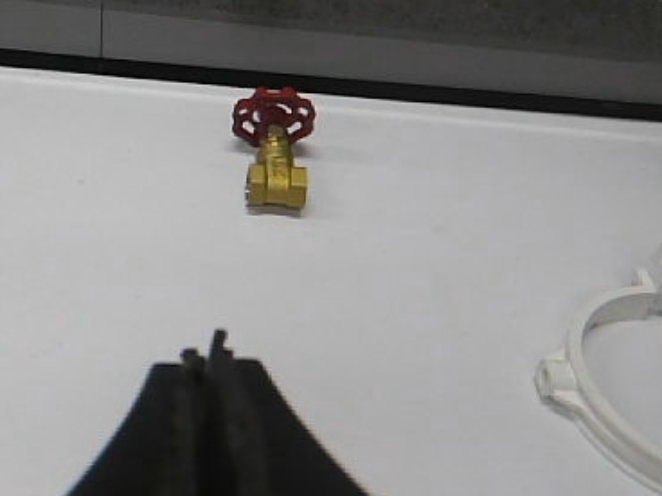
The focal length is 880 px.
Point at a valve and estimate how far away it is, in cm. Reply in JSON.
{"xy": [277, 117], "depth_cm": 54.2}
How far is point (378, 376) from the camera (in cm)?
43.6
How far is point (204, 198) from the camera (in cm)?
52.6
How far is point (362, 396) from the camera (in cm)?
42.6
